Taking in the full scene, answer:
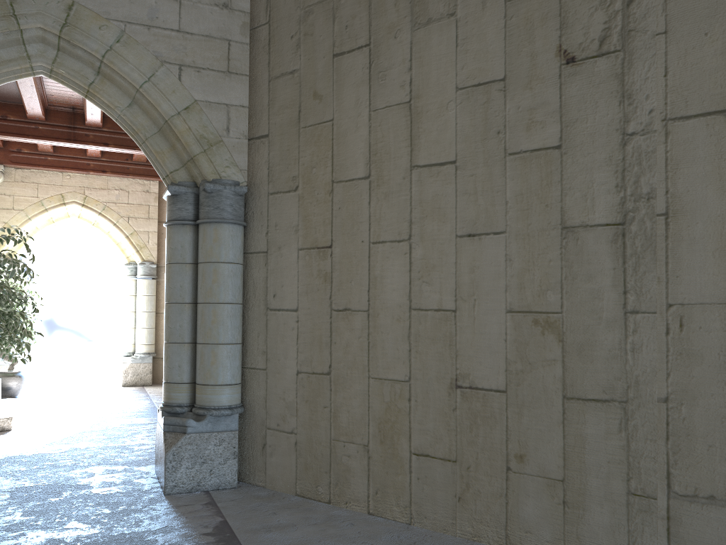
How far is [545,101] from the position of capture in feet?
8.60

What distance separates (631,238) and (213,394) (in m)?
2.33

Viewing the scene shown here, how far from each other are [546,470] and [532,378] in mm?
375

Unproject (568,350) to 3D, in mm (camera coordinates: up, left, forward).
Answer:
(-198, -829, 2528)

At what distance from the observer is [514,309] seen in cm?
268

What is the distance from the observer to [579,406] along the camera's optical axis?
249cm

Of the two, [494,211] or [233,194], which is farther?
[233,194]

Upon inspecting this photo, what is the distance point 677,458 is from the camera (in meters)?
2.27

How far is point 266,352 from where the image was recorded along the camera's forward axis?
11.9 feet

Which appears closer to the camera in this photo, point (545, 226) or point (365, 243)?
point (545, 226)

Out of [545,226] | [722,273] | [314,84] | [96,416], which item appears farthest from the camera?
[96,416]

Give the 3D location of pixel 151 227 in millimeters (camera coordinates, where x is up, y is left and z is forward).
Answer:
(1064, 3032, 8998)

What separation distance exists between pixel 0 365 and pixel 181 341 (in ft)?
19.3

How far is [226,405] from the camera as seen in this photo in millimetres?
3569

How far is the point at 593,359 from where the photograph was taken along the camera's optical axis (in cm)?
247

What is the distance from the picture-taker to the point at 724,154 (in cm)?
221

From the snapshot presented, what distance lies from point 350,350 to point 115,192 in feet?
22.2

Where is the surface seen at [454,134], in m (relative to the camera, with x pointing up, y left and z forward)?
(0.77, -0.42, 2.89)

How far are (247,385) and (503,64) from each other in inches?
88.1

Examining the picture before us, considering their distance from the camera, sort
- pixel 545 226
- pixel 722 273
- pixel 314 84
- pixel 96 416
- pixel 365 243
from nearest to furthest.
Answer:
pixel 722 273
pixel 545 226
pixel 365 243
pixel 314 84
pixel 96 416

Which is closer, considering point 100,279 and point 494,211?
point 494,211

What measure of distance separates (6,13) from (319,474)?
2.88m

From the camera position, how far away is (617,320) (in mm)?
2416
